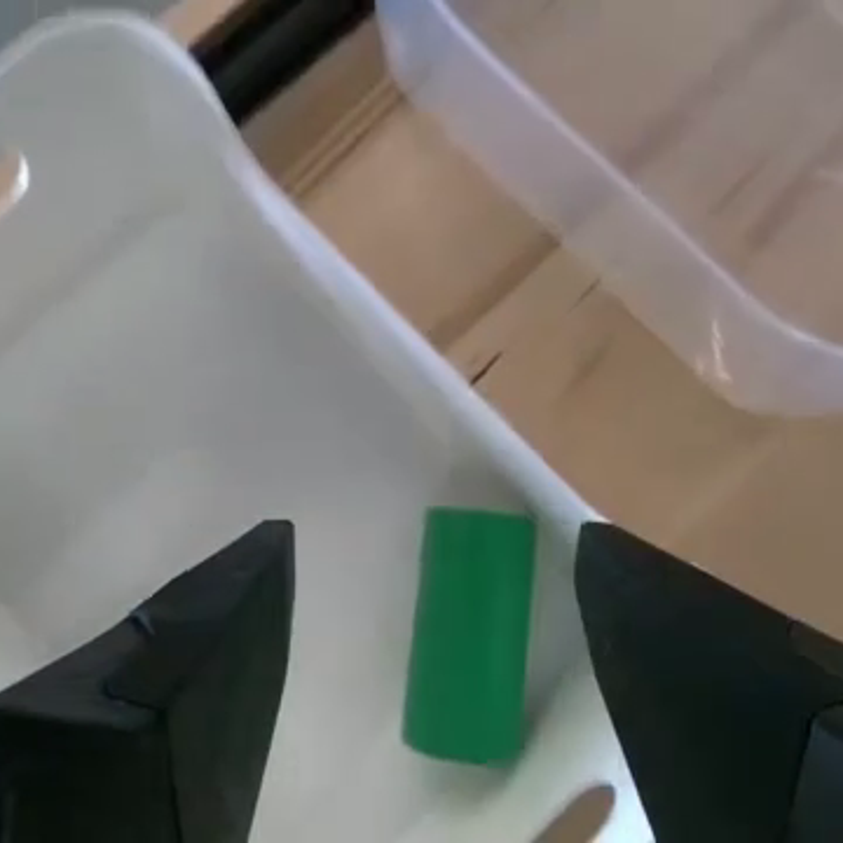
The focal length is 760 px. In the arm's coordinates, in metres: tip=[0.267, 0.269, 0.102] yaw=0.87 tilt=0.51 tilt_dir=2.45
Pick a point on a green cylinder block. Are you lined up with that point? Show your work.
Green cylinder block: at (469, 633)
Going straight down, the gripper lands at: (423, 558)
Offset right in the image ≈ 0.011 m
Offset up in the image ≈ -0.019 m
Image right, in the arm's axes = (cos(yaw), sin(yaw)) = (cos(0.87), sin(0.87)) = (0.645, 0.764)
Image up, in the arm's axes = (-sin(yaw), cos(yaw)) = (-0.764, 0.645)
Move = offset right × image right + offset up × image up = 0.011 × (0.645, 0.764) + (-0.019) × (-0.764, 0.645) = (0.022, -0.004) m
New position = tip + move = (0.267, 0.269) + (0.022, -0.004) = (0.289, 0.265) m
Distance to move = √(0.022² + (-0.004)²) = 0.022 m
Lined up (within 0.02 m)? 0.022 ≥ 0.02, so no
